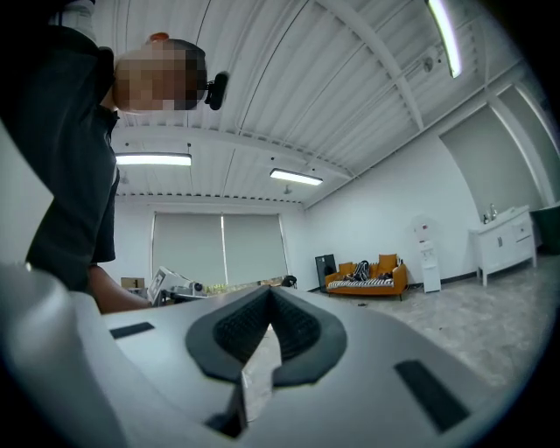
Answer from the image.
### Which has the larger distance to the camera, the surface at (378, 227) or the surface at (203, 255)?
The surface at (203, 255).

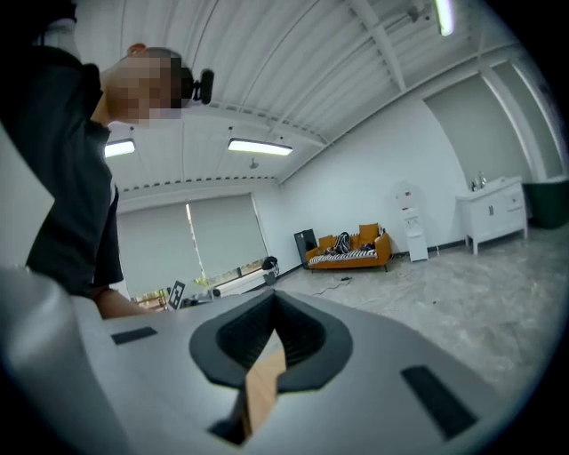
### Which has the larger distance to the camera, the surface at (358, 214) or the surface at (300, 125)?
The surface at (358, 214).

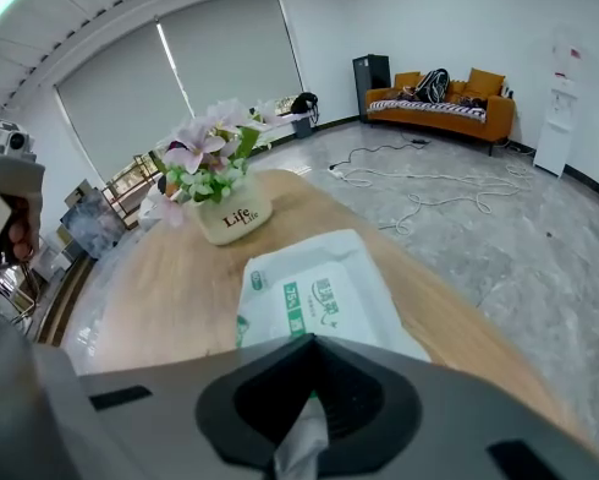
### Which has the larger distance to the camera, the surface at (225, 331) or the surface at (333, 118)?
The surface at (333, 118).

